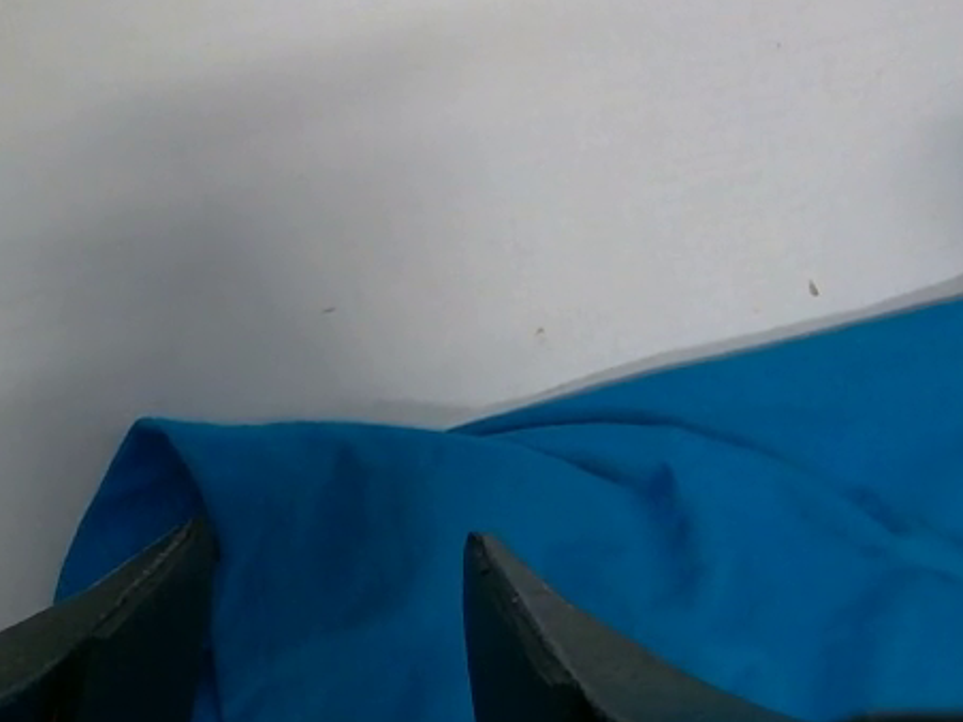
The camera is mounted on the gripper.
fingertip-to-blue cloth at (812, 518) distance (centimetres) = 15.1
